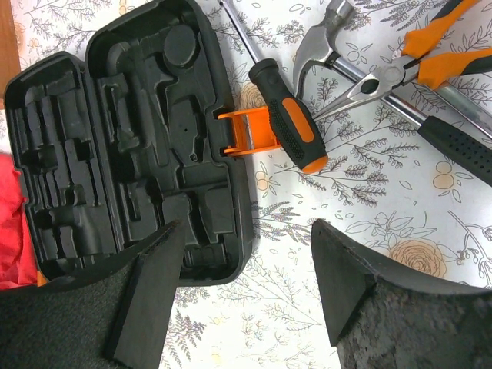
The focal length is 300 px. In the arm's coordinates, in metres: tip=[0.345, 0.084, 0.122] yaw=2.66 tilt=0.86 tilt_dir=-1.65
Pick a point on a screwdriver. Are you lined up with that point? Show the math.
Screwdriver: pixel (288, 127)
Spot straight below the gripper: (307, 197)
Gap right in the picture ≈ -0.005 m
Gap up in the picture ≈ 0.056 m
Picture right, in the arm's axes = (cos(yaw), sin(yaw)) = (cos(2.66), sin(2.66)) = (-0.886, 0.463)
Picture up, in the arm's axes = (-sin(yaw), cos(yaw)) = (-0.463, -0.886)
Move = gap right * picture right + gap up * picture up = -0.005 * (-0.886, 0.463) + 0.056 * (-0.463, -0.886) = (-0.021, -0.052) m
New position = tip + move = (0.345, 0.084) + (-0.021, -0.052) = (0.324, 0.032) m
Length of the move = sqrt((-0.021)^2 + (-0.052)^2) = 0.056 m
Lined up (within 0.02 m)? 0.056 >= 0.02, so no
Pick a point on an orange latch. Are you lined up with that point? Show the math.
Orange latch: pixel (250, 131)
Spot straight below the gripper: (307, 197)
Gap right in the picture ≈ -0.051 m
Gap up in the picture ≈ 0.057 m
Picture right, in the arm's axes = (cos(yaw), sin(yaw)) = (cos(2.66), sin(2.66)) = (-0.886, 0.463)
Picture up, in the arm's axes = (-sin(yaw), cos(yaw)) = (-0.463, -0.886)
Move = gap right * picture right + gap up * picture up = -0.051 * (-0.886, 0.463) + 0.057 * (-0.463, -0.886) = (0.019, -0.074) m
New position = tip + move = (0.345, 0.084) + (0.019, -0.074) = (0.364, 0.010) m
Length of the move = sqrt(0.019^2 + (-0.074)^2) = 0.076 m
Lined up (within 0.02 m)? 0.076 >= 0.02, so no
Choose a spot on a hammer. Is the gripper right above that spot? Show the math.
Hammer: pixel (323, 39)
Spot straight below the gripper: (307, 197)
Gap right in the picture ≈ 0.015 m
Gap up in the picture ≈ 0.120 m
Picture right, in the arm's axes = (cos(yaw), sin(yaw)) = (cos(2.66), sin(2.66)) = (-0.886, 0.463)
Picture up, in the arm's axes = (-sin(yaw), cos(yaw)) = (-0.463, -0.886)
Move = gap right * picture right + gap up * picture up = 0.015 * (-0.886, 0.463) + 0.120 * (-0.463, -0.886) = (-0.069, -0.099) m
New position = tip + move = (0.345, 0.084) + (-0.069, -0.099) = (0.276, -0.015) m
Length of the move = sqrt((-0.069)^2 + (-0.099)^2) = 0.121 m
Lined up (within 0.02 m)? 0.121 >= 0.02, so no
